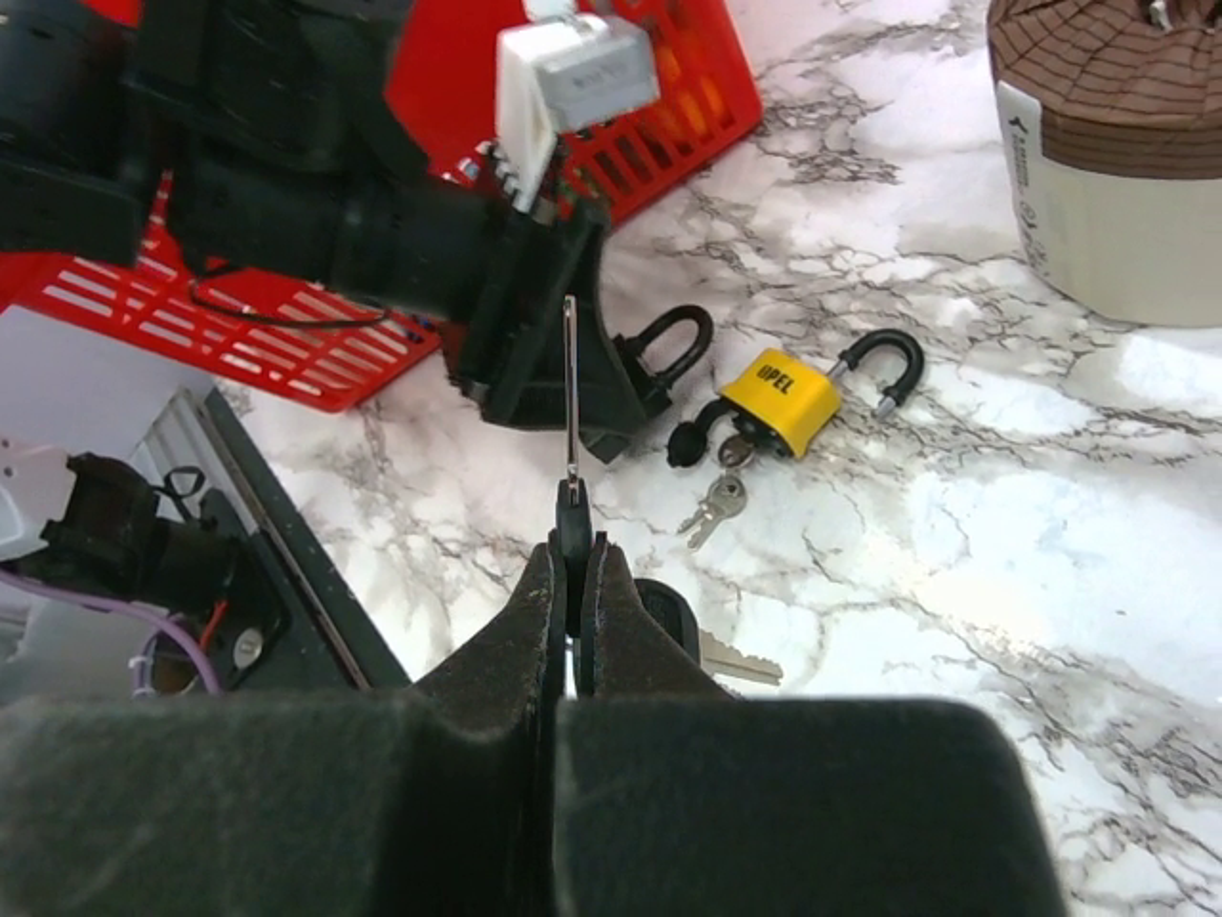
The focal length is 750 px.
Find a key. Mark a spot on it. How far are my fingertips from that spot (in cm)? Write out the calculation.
Where the fingertips would meet: pixel (585, 562), depth ≈ 14.9 cm
Key: pixel (722, 505), depth ≈ 36.3 cm
Forward = object depth - fingertip depth = 36.3 - 14.9 = 21.4 cm
Right of the fingertips ≈ 5.8 cm
Down from the fingertips ≈ 0.1 cm
Distance = √(forward² + right² + down²) = √(21.4² + 5.8² + 0.1²) = 22.2 cm
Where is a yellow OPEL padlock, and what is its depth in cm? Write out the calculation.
Pixel: (783, 400)
Edges: (786, 354), (804, 454)
Size in pixels = √((804 - 786)² + (454 - 354)²) = 102 px
Actual size ≈ 4.7 cm
Depth = focal length × actual size / size in pixels = 750 × 4.7 / 102 = 34.6 cm
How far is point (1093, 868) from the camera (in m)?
0.238
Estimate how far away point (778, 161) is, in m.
0.435
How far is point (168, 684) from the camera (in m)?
0.563
